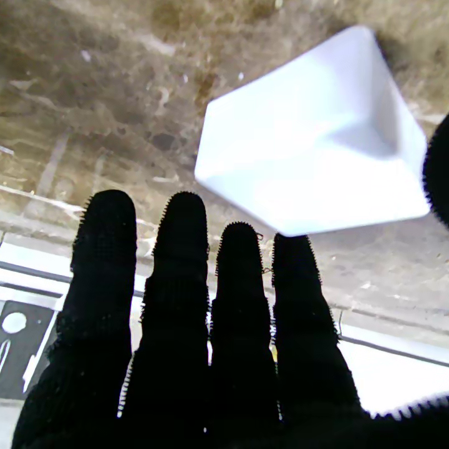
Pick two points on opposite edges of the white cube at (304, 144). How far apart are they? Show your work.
Actual span ≈ 5.6 cm
Endpoints: (268, 74), (346, 227)
Apparent span = √((346 − 268)² + (227 − 74)²) = 172 px
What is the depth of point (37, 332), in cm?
35.0
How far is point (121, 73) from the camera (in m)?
0.114
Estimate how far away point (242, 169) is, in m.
0.096
